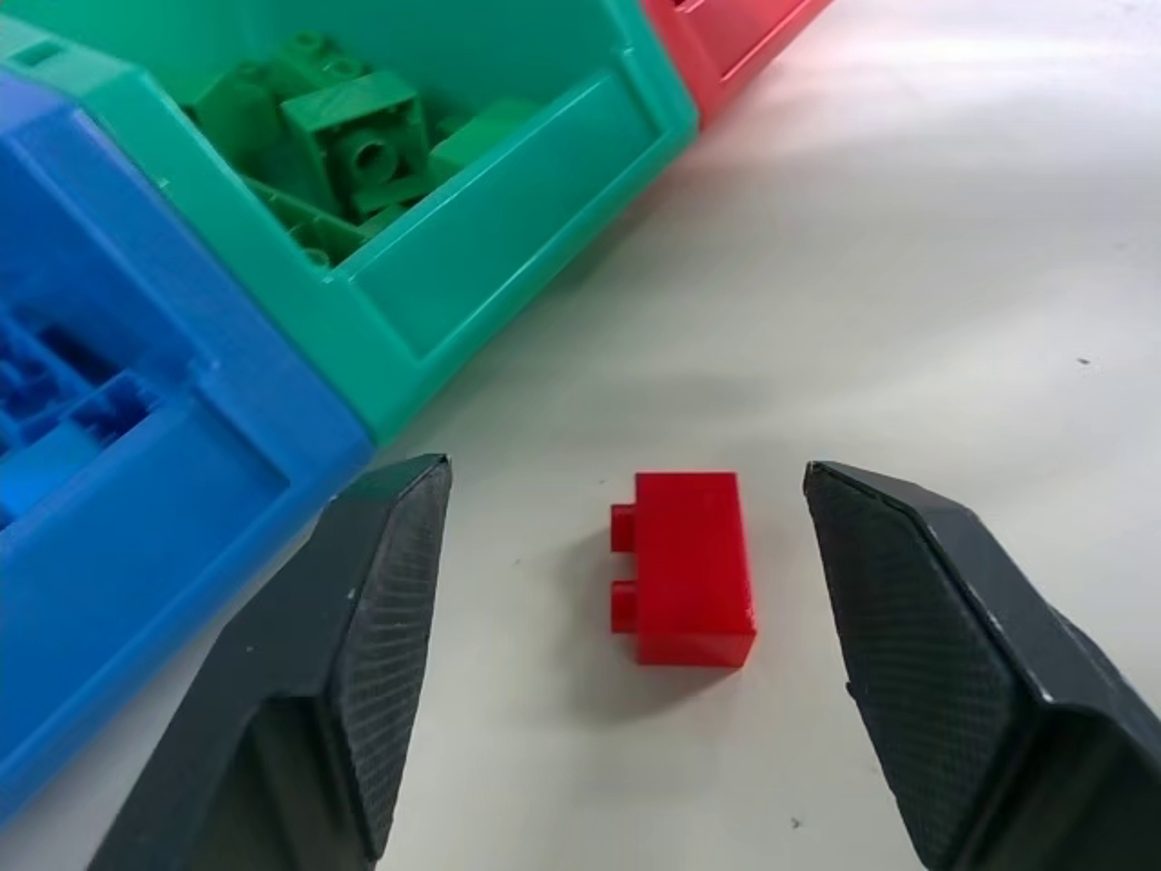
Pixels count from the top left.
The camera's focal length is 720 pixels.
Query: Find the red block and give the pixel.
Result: (688, 568)
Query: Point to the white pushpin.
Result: White pushpin not visible
